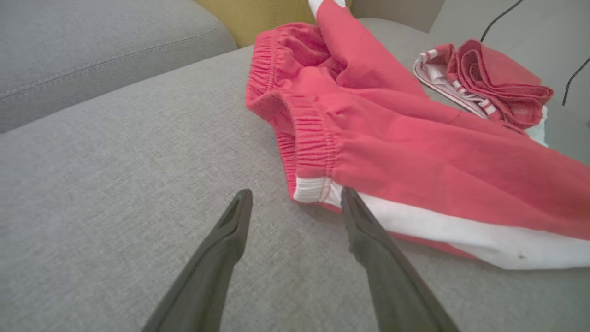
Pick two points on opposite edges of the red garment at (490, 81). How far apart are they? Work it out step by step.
Actual span ~ 13.1 cm
Edge pixels: (439, 46), (542, 117)
Apparent span = sqrt((542 - 439)**2 + (117 - 46)**2) = 125 px
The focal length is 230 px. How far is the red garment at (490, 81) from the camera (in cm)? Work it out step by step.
Depth = focal length * actual span / apparent span = 230 * 13.1 / 125 = 24.1 cm
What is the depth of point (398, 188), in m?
0.12
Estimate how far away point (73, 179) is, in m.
0.14
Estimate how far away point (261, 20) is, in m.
0.43
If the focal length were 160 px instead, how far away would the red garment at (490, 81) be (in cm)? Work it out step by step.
Depth = focal length * actual span / apparent span = 160 * 13.1 / 125 = 16.8 cm
